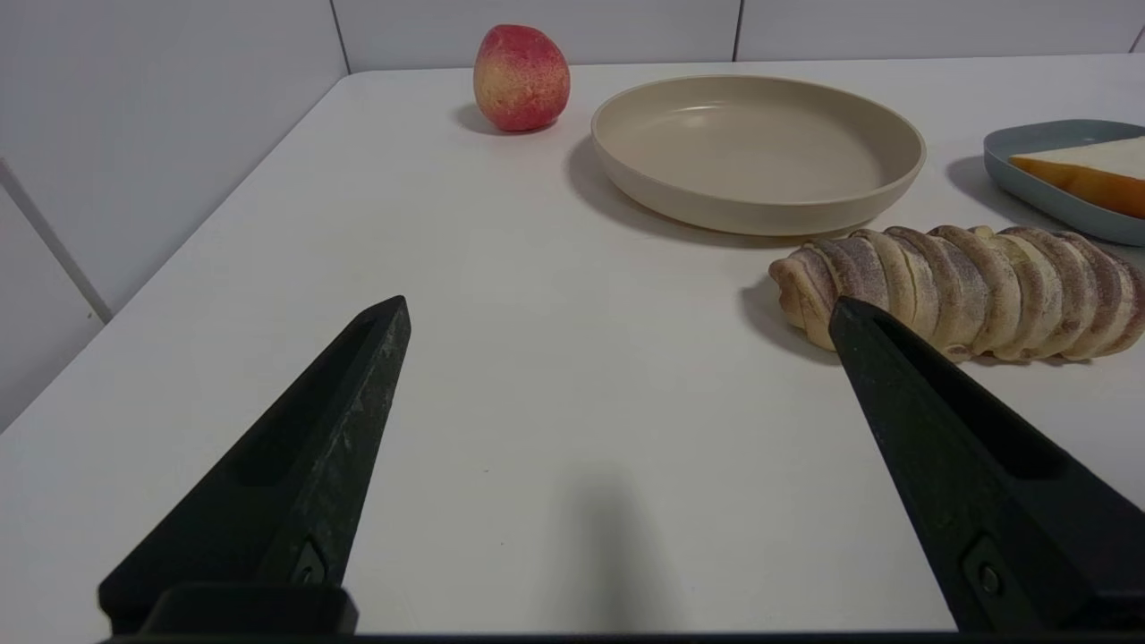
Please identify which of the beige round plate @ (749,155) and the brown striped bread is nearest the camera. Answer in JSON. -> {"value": "brown striped bread"}
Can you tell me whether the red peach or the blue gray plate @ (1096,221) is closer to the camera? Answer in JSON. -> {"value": "blue gray plate"}
